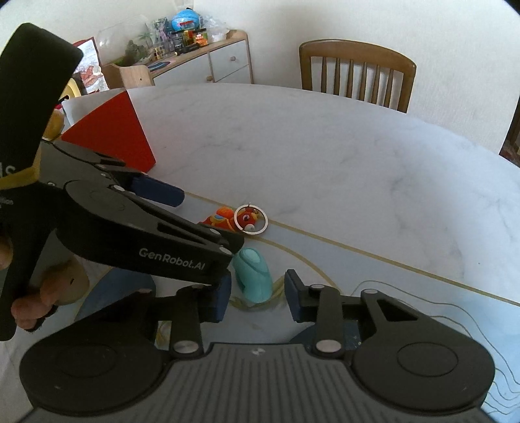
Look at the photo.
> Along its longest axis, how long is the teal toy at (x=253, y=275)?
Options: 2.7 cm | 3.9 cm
3.9 cm
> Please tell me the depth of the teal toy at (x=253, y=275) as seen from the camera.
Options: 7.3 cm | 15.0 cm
15.0 cm
